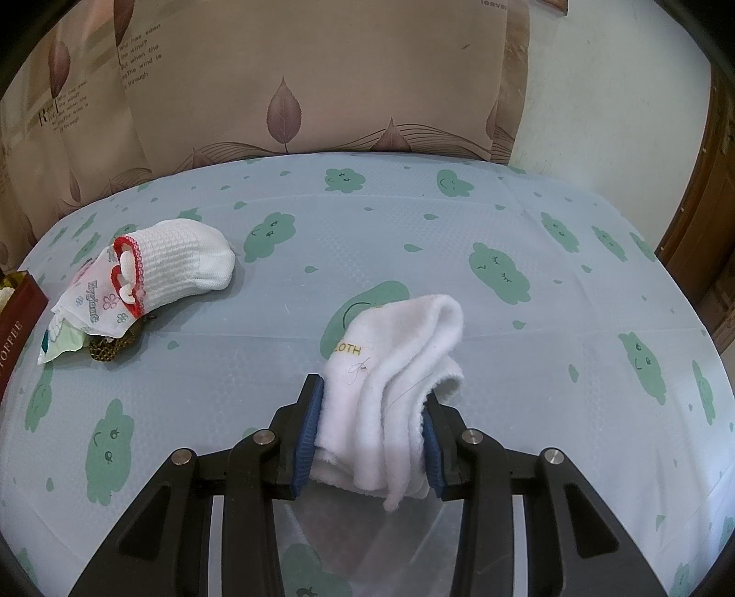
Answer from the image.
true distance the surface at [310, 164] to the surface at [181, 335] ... 262 mm
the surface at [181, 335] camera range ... 149 mm
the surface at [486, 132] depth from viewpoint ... 298 mm
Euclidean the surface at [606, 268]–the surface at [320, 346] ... 276 mm
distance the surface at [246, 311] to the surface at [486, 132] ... 360 mm
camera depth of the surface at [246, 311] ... 162 mm
